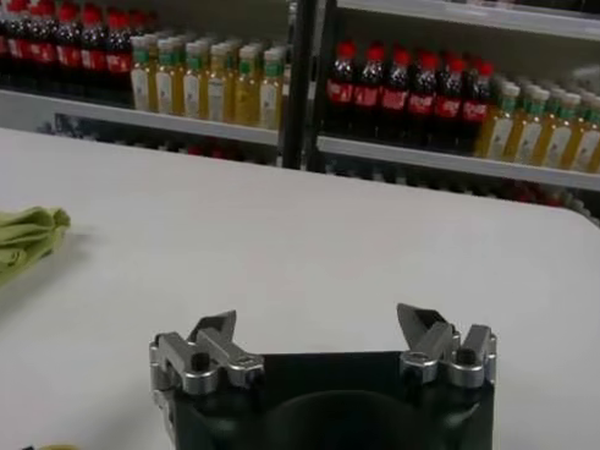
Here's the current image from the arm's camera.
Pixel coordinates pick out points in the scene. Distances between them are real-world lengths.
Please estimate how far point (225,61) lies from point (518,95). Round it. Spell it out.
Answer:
Seventy-eight centimetres.
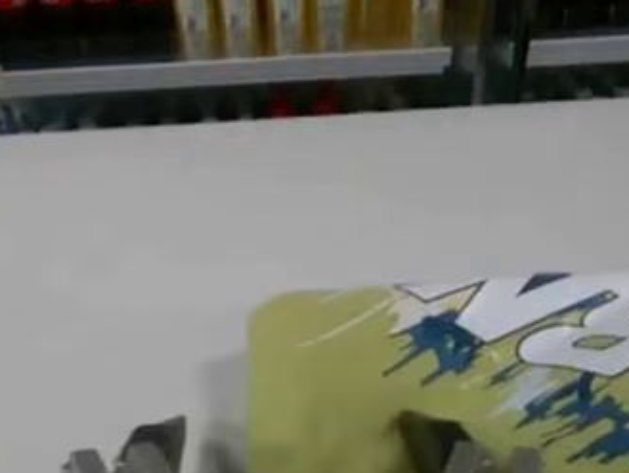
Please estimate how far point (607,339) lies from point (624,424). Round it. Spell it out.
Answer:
Four centimetres.
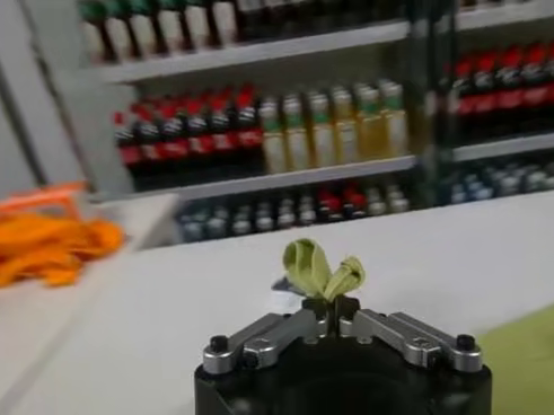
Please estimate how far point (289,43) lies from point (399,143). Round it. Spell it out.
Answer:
Forty-two centimetres.
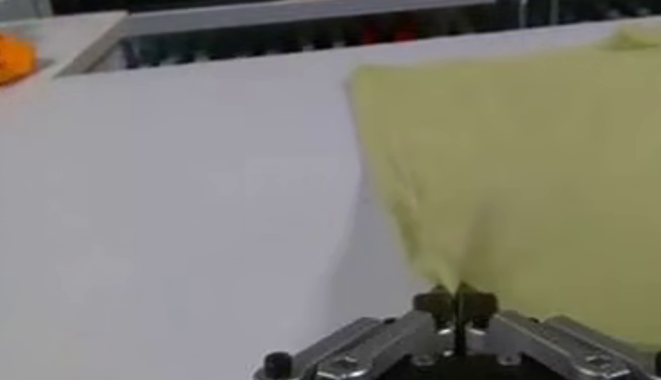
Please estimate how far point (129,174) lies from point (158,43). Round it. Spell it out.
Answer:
Ninety-five centimetres.
